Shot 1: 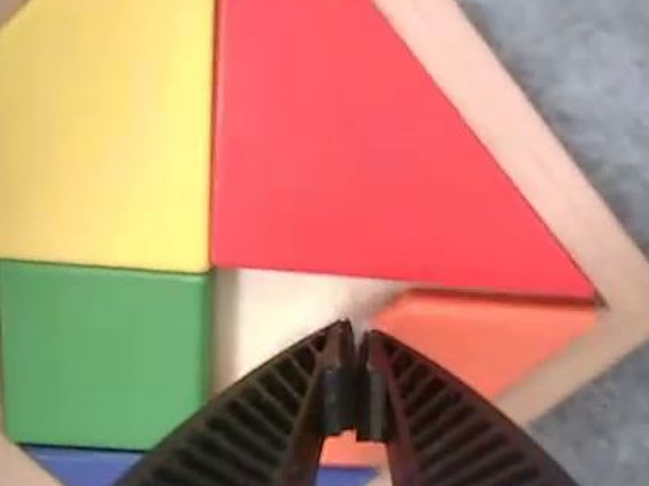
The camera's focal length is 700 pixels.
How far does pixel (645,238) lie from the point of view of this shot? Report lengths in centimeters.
12.8
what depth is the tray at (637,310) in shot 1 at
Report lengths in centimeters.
12.7
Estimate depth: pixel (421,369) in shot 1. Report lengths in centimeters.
11.5
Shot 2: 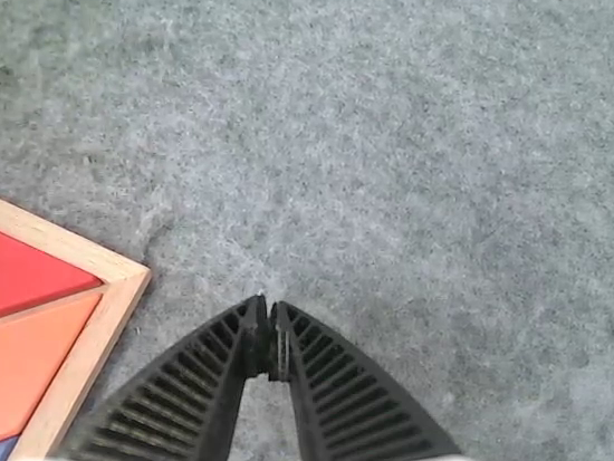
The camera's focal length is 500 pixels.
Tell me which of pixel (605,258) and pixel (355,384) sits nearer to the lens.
pixel (355,384)
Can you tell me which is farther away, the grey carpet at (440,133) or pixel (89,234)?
grey carpet at (440,133)
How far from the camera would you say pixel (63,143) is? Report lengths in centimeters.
19.4
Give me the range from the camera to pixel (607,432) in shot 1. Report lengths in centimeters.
13.9
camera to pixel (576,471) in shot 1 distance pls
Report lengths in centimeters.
14.3
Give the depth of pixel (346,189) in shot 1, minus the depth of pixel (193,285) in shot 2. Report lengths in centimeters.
-6.1
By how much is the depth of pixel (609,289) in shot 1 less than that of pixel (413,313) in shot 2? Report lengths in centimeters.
7.0
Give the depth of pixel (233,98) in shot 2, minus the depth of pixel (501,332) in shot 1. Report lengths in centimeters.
8.3
